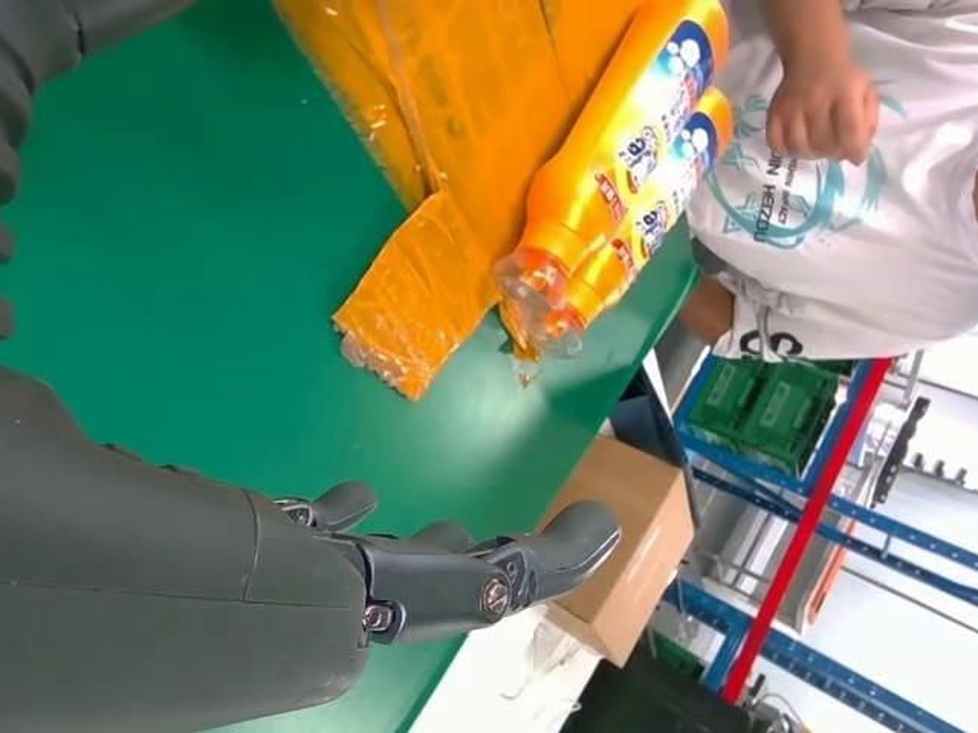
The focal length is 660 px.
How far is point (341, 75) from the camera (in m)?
0.381
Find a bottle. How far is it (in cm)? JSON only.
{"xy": [587, 187], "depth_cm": 49.4}
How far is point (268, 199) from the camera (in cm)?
37.3
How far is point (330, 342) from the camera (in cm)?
44.3
